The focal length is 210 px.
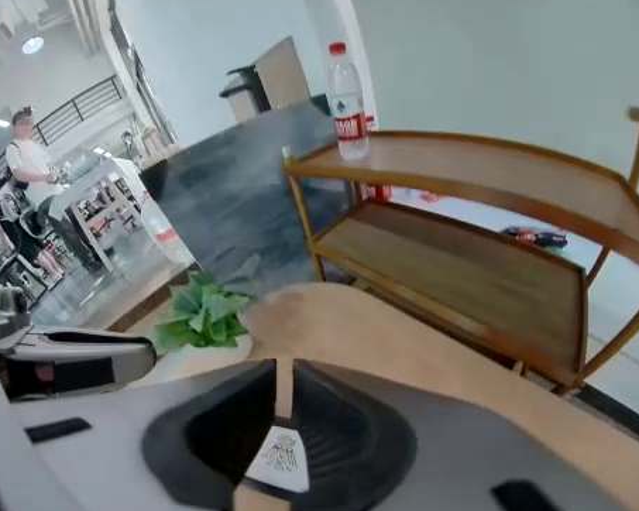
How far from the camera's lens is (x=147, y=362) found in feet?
0.398

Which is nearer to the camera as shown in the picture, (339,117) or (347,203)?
(339,117)

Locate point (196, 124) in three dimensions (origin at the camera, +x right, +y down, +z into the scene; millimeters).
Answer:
(-1021, -1151, 1482)

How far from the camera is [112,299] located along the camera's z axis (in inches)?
42.91

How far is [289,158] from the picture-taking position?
47.1cm

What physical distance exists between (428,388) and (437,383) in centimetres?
1.7

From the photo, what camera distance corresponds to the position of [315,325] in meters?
0.408

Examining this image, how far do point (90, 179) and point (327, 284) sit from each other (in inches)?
73.74

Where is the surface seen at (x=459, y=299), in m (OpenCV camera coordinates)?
(0.290, 0.089, 0.410)

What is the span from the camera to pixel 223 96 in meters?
0.555

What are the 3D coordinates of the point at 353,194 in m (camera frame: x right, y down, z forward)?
(0.118, -0.208, 0.719)

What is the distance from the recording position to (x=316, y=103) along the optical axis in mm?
517

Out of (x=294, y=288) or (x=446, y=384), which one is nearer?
(x=446, y=384)

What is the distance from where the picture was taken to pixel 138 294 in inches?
43.13

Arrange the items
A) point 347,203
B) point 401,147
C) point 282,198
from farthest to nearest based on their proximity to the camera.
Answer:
point 347,203
point 282,198
point 401,147

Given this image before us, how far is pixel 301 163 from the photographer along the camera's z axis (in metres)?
0.442

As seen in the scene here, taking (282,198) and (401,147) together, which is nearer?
(401,147)

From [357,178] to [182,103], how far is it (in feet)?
6.781

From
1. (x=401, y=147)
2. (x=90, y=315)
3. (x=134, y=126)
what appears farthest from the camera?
(x=134, y=126)

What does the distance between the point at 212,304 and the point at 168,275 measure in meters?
1.254

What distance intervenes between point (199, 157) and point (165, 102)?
98.33 inches

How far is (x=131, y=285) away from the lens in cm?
117.4

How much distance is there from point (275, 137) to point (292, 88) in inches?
12.27
